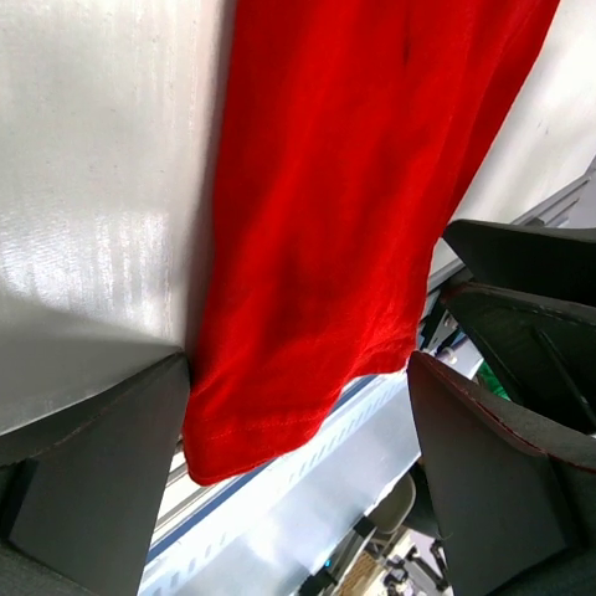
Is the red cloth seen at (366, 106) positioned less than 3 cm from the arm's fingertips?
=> no
